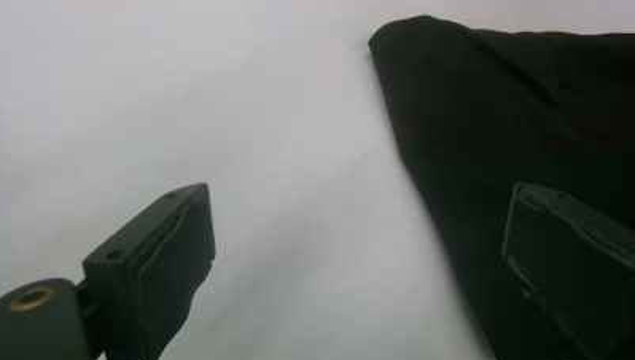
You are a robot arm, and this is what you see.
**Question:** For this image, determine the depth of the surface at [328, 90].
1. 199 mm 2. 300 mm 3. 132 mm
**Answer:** 1. 199 mm

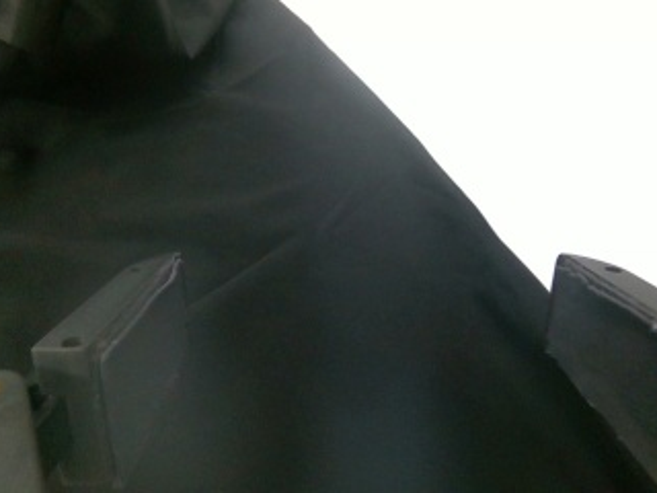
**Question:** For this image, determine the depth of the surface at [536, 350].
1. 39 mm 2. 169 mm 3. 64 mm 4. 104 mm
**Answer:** 4. 104 mm

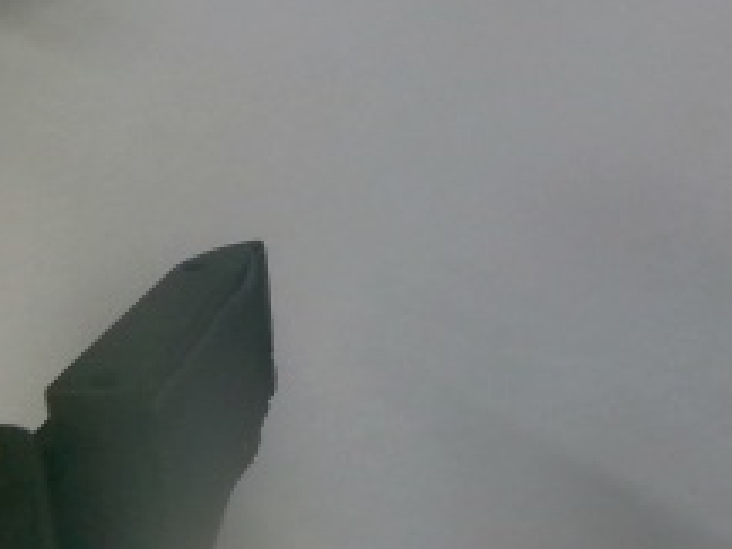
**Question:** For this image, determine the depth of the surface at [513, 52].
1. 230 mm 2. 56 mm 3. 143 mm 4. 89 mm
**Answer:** 1. 230 mm

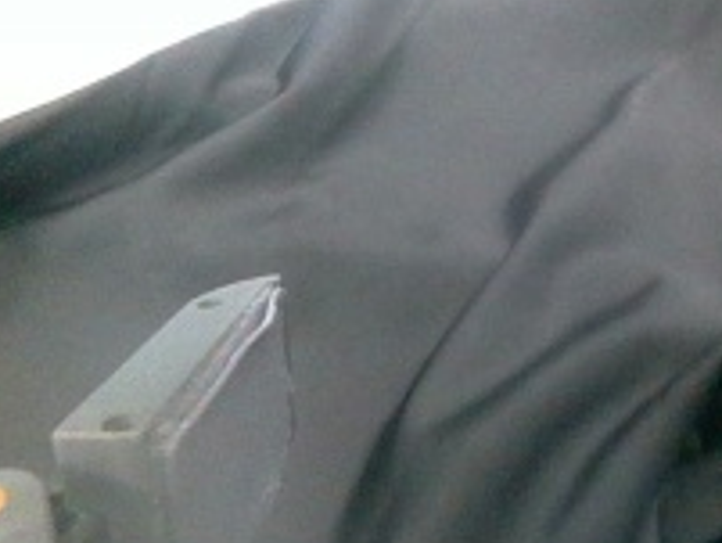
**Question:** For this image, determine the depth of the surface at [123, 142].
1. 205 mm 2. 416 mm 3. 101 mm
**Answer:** 1. 205 mm

